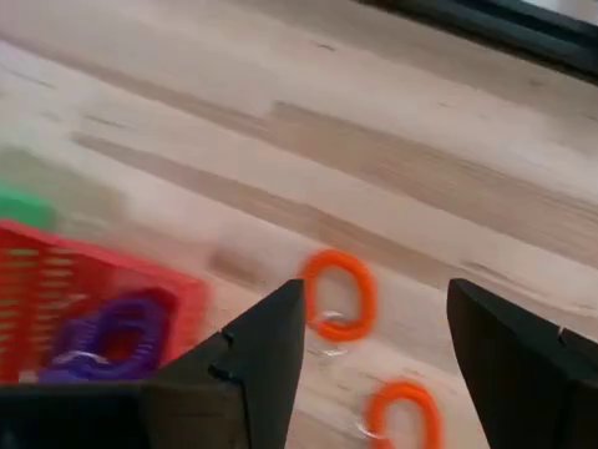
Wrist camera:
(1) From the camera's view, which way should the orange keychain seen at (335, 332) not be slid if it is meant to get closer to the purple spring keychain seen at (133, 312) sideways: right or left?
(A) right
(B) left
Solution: (A) right
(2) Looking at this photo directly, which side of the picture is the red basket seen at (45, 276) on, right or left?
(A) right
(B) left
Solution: (B) left
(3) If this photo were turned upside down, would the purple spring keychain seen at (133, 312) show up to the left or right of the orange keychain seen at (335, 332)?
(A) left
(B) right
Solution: (B) right
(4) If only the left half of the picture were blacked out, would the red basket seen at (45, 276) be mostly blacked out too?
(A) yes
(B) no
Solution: (A) yes
